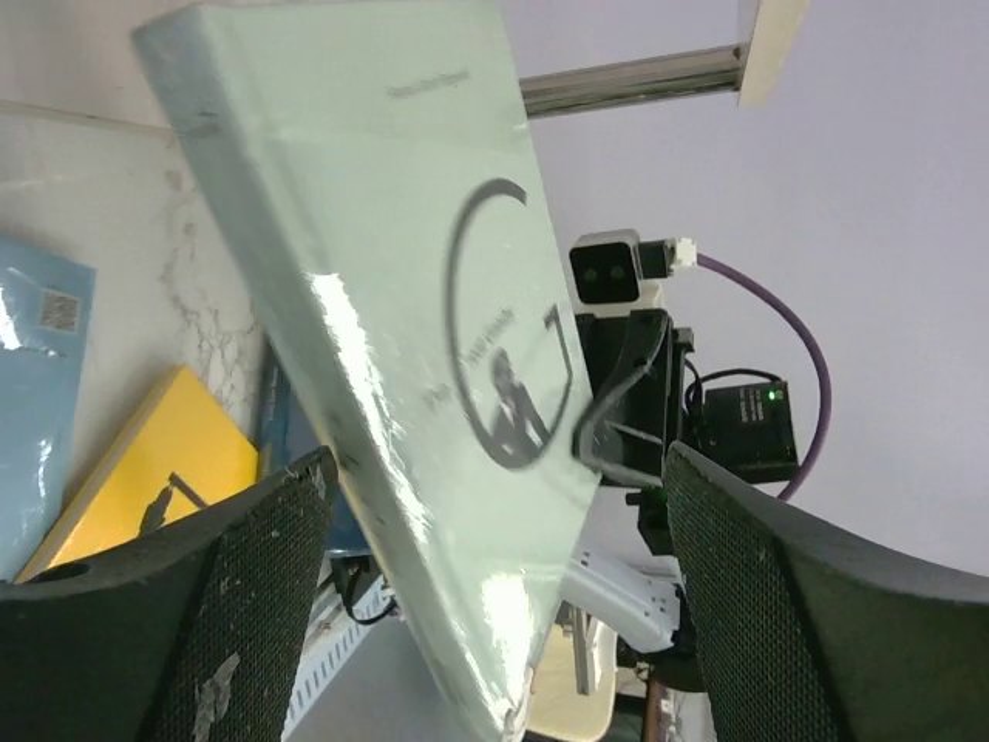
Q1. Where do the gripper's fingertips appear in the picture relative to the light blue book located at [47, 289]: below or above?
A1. below

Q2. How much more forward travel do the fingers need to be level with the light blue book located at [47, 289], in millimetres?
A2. 137 millimetres

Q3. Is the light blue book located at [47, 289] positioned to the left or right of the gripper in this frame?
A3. left

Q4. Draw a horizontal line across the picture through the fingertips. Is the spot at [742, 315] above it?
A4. yes

